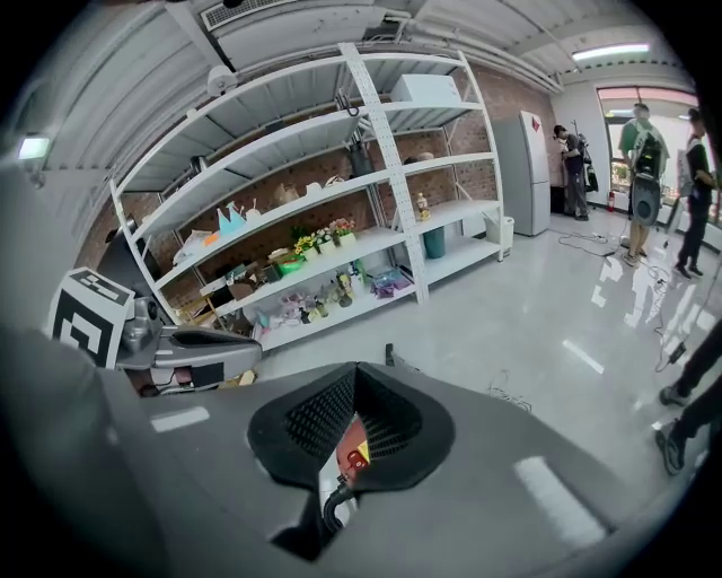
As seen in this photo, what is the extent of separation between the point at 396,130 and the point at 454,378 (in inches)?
75.21

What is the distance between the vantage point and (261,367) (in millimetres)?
1216

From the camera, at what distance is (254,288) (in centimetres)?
101.6

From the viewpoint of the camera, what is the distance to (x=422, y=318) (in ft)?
3.803

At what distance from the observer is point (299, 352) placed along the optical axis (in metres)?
1.252

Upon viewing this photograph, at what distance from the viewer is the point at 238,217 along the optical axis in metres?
0.882

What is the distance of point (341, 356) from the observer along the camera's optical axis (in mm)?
1107

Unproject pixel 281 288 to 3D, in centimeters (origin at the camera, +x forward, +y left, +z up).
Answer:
(102.7, 50.0, -1.1)

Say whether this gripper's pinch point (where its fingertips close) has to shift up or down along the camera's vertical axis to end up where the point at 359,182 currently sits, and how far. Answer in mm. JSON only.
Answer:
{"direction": "up", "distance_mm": 634}

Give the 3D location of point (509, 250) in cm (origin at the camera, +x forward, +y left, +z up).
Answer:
(138.9, -151.6, 37.3)

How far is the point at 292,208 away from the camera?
0.851m

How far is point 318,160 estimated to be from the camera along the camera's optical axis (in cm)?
124.8

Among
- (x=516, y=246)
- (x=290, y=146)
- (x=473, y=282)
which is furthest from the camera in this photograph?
(x=516, y=246)

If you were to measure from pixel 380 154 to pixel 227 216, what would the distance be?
4.891 feet

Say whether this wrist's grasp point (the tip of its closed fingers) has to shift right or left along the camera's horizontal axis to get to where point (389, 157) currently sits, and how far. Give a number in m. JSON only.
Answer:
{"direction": "right", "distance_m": 0.176}

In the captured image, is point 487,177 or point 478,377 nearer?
point 478,377

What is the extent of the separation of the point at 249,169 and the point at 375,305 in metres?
1.334

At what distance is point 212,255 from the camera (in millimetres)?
1351

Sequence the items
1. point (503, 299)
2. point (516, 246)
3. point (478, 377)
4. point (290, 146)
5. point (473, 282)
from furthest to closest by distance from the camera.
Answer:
point (516, 246)
point (473, 282)
point (503, 299)
point (290, 146)
point (478, 377)

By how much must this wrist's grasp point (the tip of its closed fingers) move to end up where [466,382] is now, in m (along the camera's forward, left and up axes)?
(0.584, -0.526, -0.413)

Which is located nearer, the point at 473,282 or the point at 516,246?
the point at 473,282

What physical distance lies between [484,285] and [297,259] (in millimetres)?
1471

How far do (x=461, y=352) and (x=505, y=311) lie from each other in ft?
1.519

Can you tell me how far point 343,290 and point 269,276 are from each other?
1.946 feet

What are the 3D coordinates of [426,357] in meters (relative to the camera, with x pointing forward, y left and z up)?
(0.896, -0.381, -0.403)

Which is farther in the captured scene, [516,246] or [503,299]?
[516,246]

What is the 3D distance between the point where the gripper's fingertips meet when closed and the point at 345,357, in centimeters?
107.3
